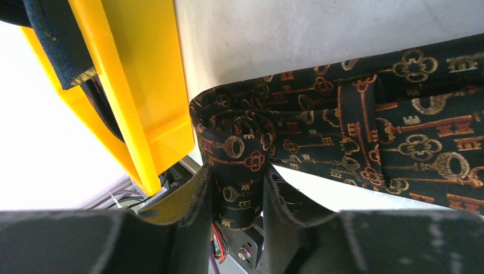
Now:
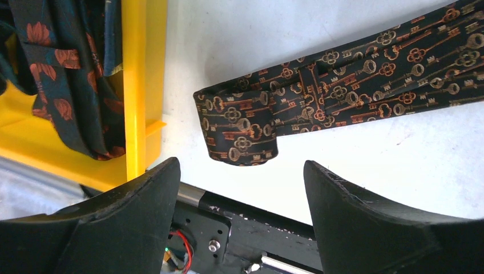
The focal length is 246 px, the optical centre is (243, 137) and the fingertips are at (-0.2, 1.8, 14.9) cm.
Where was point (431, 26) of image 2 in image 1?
out of view
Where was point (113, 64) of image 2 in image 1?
[69, 76]
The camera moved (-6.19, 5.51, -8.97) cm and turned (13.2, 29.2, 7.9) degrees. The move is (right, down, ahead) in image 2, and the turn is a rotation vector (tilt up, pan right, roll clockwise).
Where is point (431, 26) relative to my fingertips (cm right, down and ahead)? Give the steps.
Match in image 1: out of view, so can't triangulate
Depth ≈ 16.8 cm
Right of the camera ≈ 13.0 cm
Down from the camera ≈ -7.7 cm
From the fingertips = (right, down, depth) - fingertips = (13.0, -7.7, 16.8) - (-0.2, 1.8, 14.9) = (13.2, -9.5, 1.9) cm
If I closed now, would that point be between the fingertips? no
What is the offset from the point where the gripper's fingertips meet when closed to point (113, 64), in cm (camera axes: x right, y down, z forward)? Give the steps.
Match in image 1: (69, 76)
Lens distortion: small
Without the rotation = (69, 76) rotated by (-13.2, -29.2, -7.9) degrees = (-268, 166)
Disparity in x = -268 - 113 = -381 px
Pixels from centre = -268 - 243 = -511 px
Depth = (focal length * move right - pixels from centre * move ahead) / disparity = (246 * (-6.19) - (-511) * (-8.97)) / (-381) = (-1522.74 - 4583.67) / (-381) = -6106.41 / (-381) = 16.0 cm
Right of the camera ≈ -8.6 cm
Down from the camera ≈ -4.8 cm
From the fingertips = (right, down, depth) - fingertips = (-8.6, -4.8, 16.0) - (-0.2, 1.8, 14.9) = (-8.4, -6.6, 1.1) cm
If I closed now, would that point be between the fingertips? no
